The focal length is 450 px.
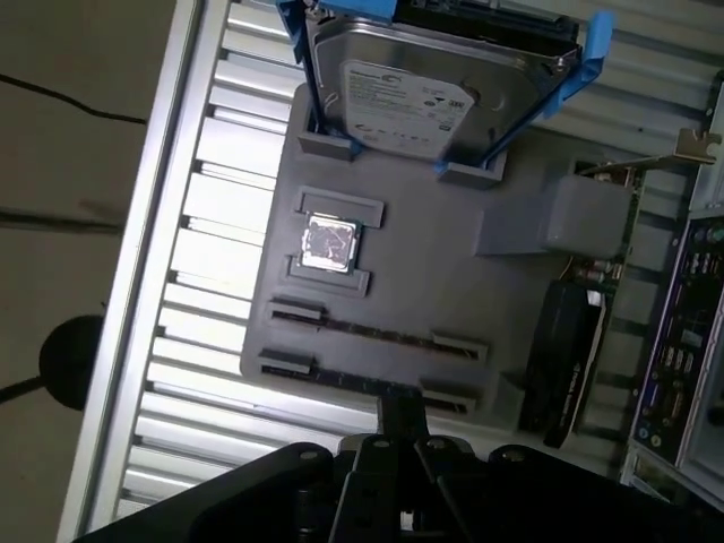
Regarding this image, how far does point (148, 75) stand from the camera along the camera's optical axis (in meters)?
1.119

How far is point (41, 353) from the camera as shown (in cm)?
111.1

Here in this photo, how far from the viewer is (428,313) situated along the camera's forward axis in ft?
1.009

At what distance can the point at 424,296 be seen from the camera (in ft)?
1.007

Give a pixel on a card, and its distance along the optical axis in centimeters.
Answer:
(571, 352), 23.9 centimeters

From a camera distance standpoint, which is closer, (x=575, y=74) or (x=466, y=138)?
(x=575, y=74)

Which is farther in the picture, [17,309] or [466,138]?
[17,309]

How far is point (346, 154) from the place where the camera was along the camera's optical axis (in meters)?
0.282

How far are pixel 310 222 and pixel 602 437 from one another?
0.850 feet

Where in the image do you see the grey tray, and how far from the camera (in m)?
(453, 273), 0.307 m

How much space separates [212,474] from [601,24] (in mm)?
340

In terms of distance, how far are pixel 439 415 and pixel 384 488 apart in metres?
0.219

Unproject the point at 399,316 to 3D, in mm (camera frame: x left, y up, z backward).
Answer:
(-26, -27, -307)

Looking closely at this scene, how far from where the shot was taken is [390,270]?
30.6 centimetres

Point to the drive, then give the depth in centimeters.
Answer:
[436,95], 19.8 centimeters

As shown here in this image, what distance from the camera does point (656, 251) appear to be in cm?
31.6

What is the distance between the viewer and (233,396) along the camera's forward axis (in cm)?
31.7

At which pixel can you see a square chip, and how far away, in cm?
(330, 242), 29.4 cm

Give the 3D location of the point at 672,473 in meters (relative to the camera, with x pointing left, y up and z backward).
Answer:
(-0.186, -0.118, -0.265)

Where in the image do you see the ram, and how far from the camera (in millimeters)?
(379,330), 307 millimeters

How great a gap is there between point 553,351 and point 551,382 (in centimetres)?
1.8

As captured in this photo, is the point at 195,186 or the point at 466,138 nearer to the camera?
the point at 466,138
